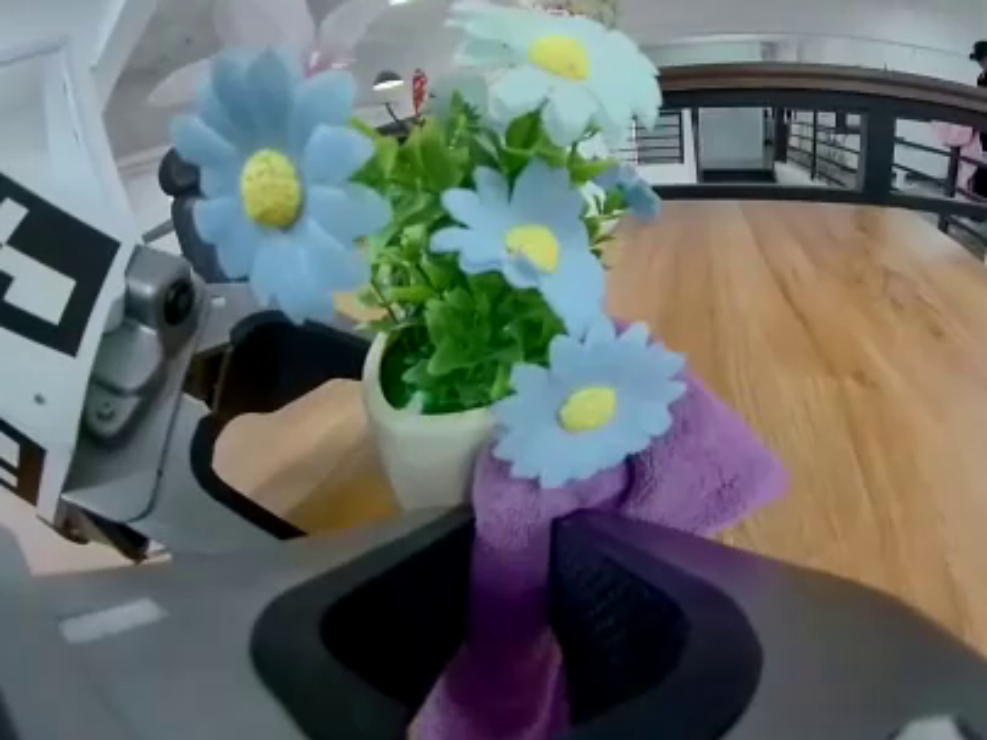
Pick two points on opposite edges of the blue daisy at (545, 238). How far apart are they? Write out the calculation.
Real size ≈ 4.2 cm
Opposite edges: (458, 188), (601, 271)
Size in pixels = √((601 - 458)² + (271 - 188)²) = 165 px
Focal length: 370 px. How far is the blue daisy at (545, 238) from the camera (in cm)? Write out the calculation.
Depth = focal length × real size / size in pixels = 370 × 4.2 / 165 = 9.4 cm
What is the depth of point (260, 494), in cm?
18.9
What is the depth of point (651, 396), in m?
0.10
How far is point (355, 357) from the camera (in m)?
0.19
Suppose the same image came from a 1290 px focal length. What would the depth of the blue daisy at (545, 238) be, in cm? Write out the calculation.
Depth = focal length × real size / size in pixels = 1290 × 4.2 / 165 = 32.8 cm
